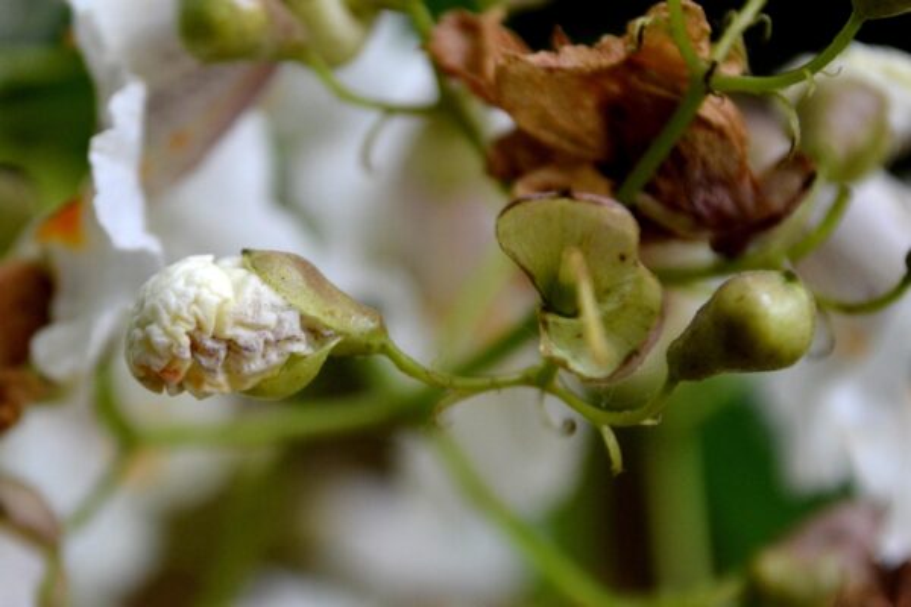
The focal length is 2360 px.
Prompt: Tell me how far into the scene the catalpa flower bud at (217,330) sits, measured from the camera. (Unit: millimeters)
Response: About 160 mm from the camera.

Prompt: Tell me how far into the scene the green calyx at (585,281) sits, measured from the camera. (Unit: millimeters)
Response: About 160 mm from the camera.

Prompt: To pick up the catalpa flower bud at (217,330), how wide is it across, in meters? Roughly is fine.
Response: Roughly 0.01 m.

